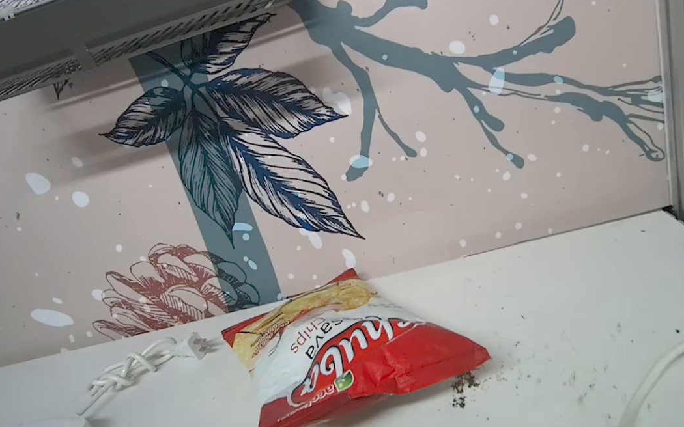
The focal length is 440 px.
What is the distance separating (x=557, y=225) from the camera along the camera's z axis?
0.581m

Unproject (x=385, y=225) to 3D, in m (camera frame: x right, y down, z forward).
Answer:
(0.064, 0.016, 0.618)

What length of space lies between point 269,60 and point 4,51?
26.3cm

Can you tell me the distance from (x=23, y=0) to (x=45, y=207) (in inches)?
10.29

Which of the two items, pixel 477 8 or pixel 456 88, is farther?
pixel 456 88

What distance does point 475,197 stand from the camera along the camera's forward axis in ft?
1.926

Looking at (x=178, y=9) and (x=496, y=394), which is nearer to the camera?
(x=496, y=394)

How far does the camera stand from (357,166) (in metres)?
0.599

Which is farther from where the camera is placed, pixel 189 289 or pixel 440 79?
pixel 189 289

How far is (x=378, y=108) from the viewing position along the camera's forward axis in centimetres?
57.1

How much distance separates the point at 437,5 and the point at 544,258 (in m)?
0.314

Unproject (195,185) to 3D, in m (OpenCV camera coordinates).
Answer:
(-0.203, -0.038, 0.640)

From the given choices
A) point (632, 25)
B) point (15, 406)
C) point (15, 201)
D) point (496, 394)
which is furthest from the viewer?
point (15, 201)

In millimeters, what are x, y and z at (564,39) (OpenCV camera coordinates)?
(272, -199, 507)

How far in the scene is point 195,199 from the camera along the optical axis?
646 millimetres

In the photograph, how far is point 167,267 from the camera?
684 mm

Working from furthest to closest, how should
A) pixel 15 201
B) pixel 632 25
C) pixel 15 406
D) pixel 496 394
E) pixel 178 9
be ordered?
pixel 15 201
pixel 15 406
pixel 632 25
pixel 178 9
pixel 496 394

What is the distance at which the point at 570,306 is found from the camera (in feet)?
1.377

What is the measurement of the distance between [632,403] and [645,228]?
270 mm

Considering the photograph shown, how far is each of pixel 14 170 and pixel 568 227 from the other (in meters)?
0.781

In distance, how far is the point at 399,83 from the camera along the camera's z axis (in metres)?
0.557

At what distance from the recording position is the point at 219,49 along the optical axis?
577mm

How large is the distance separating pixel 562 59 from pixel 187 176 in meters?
0.518
